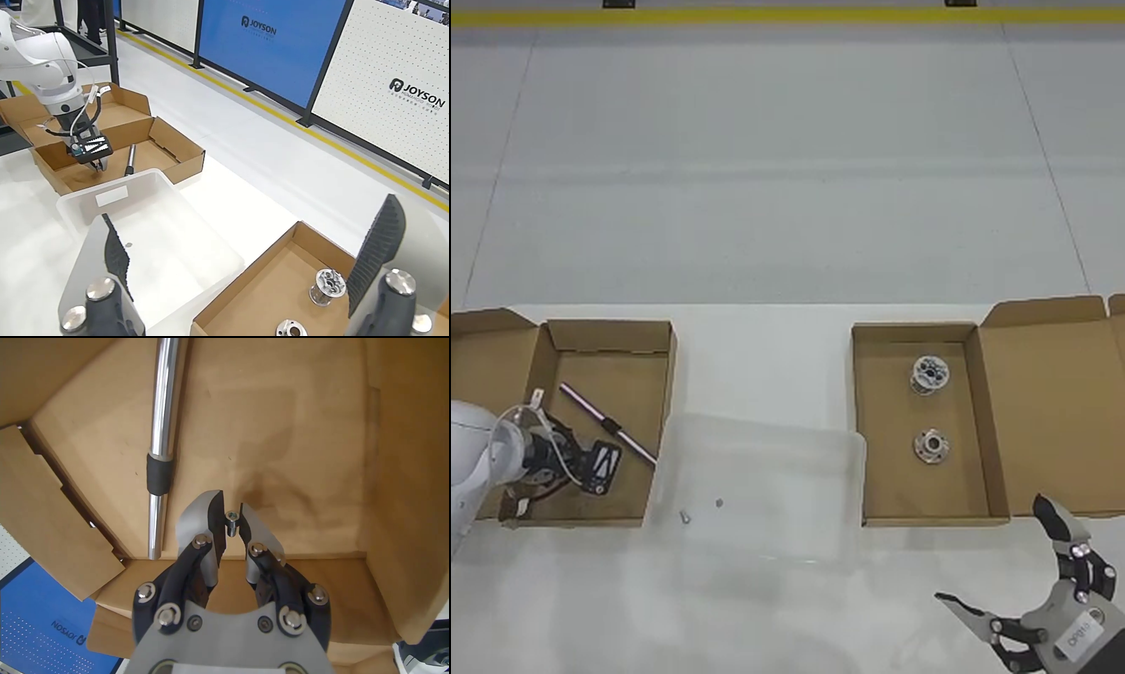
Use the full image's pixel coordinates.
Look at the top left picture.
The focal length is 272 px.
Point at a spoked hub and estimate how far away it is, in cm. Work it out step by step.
Position in the image: (328, 285)
Edges: (309, 295), (341, 277)
Apparent size = sqrt((341 - 309)^2 + (295 - 277)^2) = 37 px
Actual size: about 7.2 cm
Depth = focal length * actual size / apparent size = 272 * 7.2 / 37 = 52.9 cm
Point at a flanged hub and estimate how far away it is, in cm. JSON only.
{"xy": [292, 335], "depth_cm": 45.9}
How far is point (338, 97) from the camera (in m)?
2.001
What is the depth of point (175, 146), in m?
0.728
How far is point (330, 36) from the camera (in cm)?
189.2
